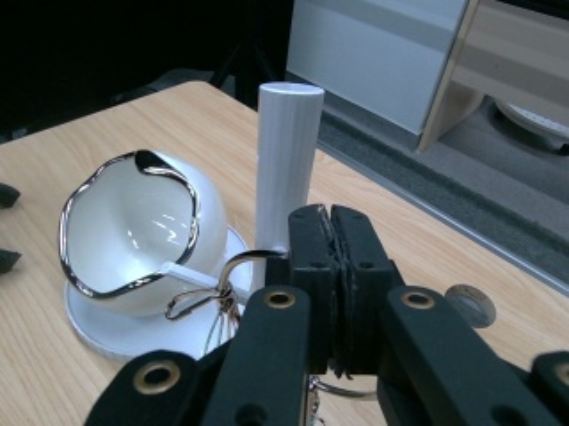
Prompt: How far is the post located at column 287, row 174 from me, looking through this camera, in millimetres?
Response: Depth: 134 mm.

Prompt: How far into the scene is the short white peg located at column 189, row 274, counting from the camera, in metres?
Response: Around 0.184 m.

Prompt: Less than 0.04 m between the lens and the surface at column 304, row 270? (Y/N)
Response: N.

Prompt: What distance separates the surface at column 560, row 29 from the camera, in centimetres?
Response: Estimated at 111.1 cm.

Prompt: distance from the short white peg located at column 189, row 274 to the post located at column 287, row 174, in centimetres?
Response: It comes to 8.1 cm.

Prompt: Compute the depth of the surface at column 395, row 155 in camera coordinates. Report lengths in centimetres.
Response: The surface at column 395, row 155 sits about 162.7 cm away.

